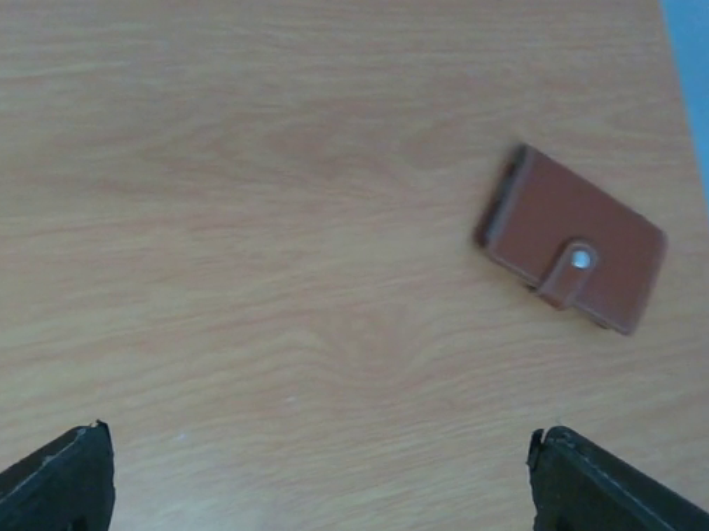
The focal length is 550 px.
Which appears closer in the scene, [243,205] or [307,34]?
[243,205]

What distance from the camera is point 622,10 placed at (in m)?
0.385

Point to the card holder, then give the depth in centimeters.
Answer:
(572,257), 32.1 centimeters

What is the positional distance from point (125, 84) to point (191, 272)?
10.6cm

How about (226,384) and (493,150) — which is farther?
(493,150)

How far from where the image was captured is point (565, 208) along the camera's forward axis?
1.076ft

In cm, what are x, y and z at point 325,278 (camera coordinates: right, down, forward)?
(-1.6, 0.7, 29.9)

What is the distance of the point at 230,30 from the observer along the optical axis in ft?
0.994

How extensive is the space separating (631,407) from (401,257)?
0.559 ft

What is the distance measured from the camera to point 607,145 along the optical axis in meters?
0.365

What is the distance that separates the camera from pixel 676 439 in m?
0.350

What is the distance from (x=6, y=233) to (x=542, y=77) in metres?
0.324

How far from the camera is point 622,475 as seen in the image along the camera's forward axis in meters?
0.074

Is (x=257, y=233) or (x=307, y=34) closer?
(x=257, y=233)

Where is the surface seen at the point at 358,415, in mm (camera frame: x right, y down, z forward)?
(2, 80, 295)

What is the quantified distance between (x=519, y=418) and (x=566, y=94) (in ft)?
0.675

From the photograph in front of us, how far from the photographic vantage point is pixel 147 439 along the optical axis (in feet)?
0.862

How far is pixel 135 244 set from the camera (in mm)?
273
